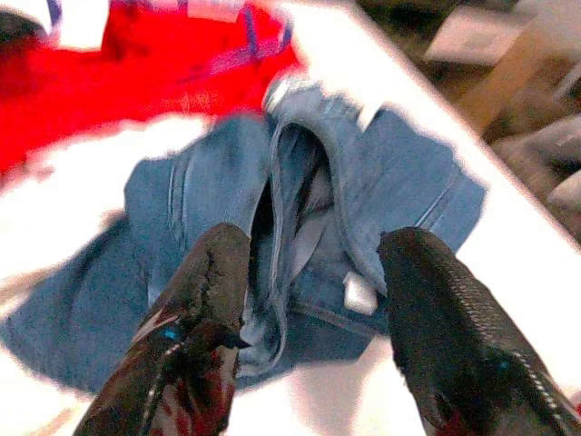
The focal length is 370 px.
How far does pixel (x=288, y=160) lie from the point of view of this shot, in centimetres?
21 centimetres.
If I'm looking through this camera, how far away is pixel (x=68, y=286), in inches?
9 inches.
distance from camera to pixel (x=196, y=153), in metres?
0.21 metres.
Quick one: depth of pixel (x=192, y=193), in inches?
8 inches.
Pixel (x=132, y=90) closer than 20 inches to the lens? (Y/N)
Y.
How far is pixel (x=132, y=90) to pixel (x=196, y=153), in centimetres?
11 centimetres.
